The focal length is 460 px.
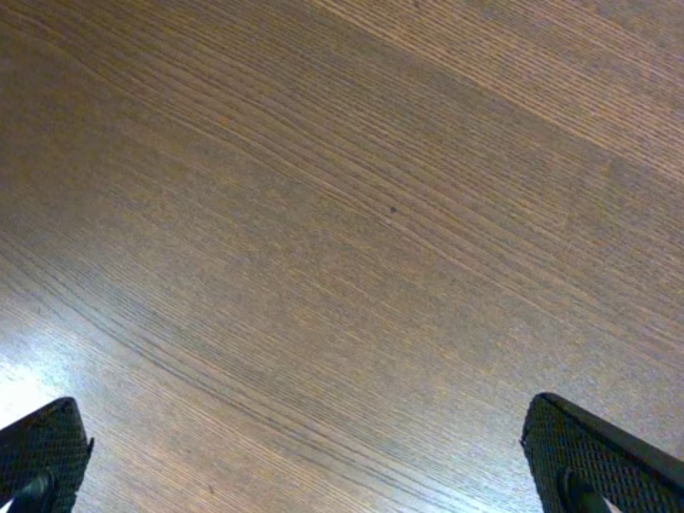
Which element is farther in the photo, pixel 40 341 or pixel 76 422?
pixel 40 341

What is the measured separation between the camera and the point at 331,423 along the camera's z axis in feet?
1.047

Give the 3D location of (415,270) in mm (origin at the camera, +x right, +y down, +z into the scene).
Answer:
(47, 9, 305)

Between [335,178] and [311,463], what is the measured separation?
198 mm

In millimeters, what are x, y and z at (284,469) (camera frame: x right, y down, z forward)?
(-41, 151, 325)

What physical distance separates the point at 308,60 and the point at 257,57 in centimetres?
3.4

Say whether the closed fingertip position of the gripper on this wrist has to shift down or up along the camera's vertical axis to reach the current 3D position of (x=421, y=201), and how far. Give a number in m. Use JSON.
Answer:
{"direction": "up", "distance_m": 0.069}

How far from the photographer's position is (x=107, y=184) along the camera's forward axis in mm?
312

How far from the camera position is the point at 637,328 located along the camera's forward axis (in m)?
0.300

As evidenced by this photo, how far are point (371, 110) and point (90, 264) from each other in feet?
0.730

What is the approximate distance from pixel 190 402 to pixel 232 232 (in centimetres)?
12.6

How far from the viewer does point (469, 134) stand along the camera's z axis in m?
0.295

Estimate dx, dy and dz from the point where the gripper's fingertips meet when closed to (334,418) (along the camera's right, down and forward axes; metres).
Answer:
(0.002, 0.078, 0.224)

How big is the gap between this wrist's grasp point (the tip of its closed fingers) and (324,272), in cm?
21.6

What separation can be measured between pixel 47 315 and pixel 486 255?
312 millimetres

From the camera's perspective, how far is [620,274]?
11.72 inches

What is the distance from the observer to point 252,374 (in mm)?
319

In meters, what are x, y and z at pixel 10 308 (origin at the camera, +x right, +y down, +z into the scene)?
(-0.246, 0.039, 0.326)

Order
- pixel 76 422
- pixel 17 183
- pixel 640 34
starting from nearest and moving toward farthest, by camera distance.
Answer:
pixel 76 422, pixel 640 34, pixel 17 183

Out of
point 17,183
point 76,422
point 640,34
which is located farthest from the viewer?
point 17,183

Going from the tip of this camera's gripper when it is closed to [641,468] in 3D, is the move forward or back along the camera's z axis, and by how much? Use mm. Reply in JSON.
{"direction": "back", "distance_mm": 28}

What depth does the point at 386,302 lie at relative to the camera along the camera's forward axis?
1.012 ft

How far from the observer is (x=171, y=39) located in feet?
0.986

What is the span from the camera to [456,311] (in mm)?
306

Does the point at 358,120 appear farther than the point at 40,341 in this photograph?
No

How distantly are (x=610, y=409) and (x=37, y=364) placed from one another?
40.0cm

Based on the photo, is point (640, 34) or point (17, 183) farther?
point (17, 183)
